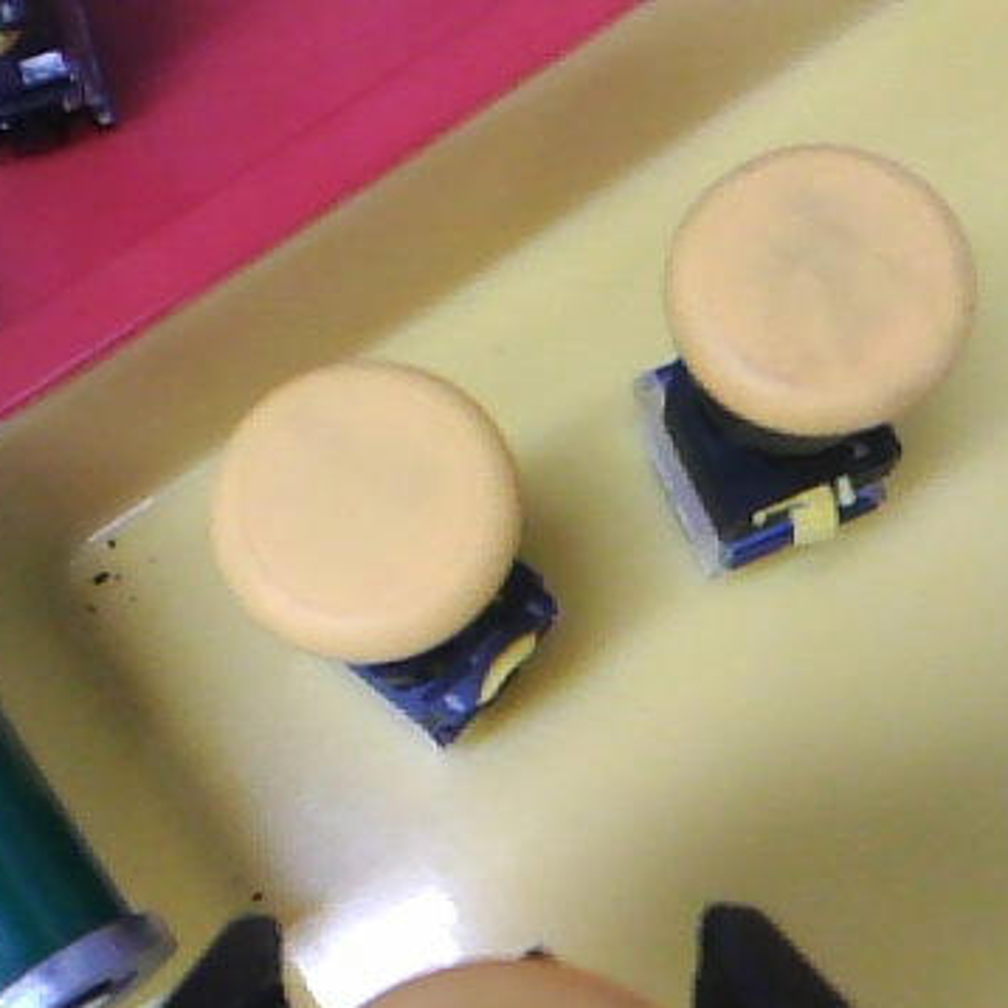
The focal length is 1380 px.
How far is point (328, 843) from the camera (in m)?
0.241
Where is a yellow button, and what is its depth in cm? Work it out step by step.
Position in the image: (370, 505)
Endpoints: (212, 511), (519, 511)
Size in the image = 519 - 212 = 307 px
Physical size ≈ 3.8 cm
Distance = focal length * physical size / size in the image = 1380 * 3.8 / 307 = 17.1 cm
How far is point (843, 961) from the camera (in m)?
0.231
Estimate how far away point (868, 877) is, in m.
0.234
